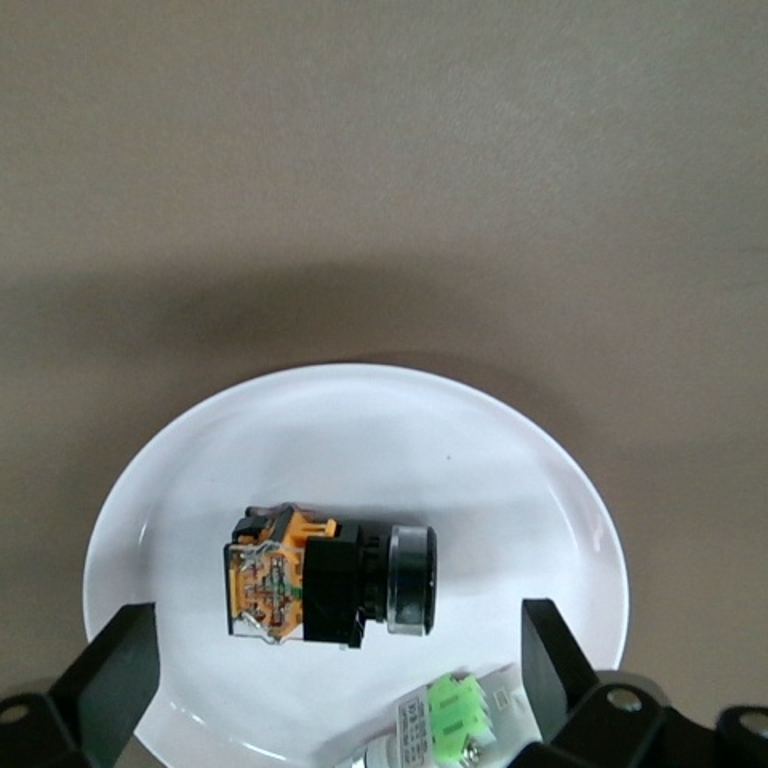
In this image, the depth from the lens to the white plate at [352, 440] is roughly 8.3 inches.
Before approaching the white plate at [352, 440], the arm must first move 0.1 inches right and 1.4 inches up.
